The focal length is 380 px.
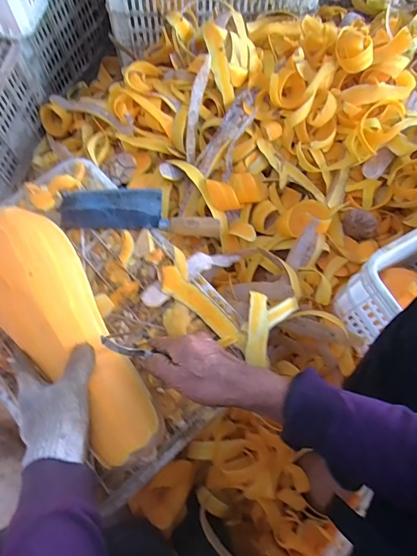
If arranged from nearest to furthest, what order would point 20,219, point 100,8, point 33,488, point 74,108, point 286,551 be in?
1. point 33,488
2. point 20,219
3. point 286,551
4. point 74,108
5. point 100,8

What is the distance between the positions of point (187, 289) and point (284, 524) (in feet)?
1.425

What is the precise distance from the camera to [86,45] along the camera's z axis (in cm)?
106.2

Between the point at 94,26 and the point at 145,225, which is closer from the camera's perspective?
the point at 145,225

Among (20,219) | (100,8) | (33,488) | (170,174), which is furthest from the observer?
(100,8)

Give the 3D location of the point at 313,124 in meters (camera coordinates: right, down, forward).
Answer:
(0.212, -0.309, 0.758)

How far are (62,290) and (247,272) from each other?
423 mm

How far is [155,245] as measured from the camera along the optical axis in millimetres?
633

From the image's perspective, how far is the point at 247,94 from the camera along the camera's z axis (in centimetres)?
78.5

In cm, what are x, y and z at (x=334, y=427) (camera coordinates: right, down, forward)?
(12.5, 14.8, 37.3)

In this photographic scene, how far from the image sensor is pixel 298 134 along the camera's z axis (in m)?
0.770

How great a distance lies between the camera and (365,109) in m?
0.726

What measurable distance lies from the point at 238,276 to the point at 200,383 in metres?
0.424

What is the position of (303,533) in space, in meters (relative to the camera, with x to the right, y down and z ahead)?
(0.160, 0.428, 0.629)

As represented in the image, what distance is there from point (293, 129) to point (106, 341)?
1.897 feet

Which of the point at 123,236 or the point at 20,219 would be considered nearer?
the point at 20,219

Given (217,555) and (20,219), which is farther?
(217,555)

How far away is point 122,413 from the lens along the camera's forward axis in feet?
1.500

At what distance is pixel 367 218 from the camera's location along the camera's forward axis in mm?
812

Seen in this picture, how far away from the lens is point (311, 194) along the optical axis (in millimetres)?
813

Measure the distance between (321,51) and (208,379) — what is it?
0.704 metres

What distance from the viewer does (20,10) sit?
0.784 meters

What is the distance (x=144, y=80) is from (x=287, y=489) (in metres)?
0.858
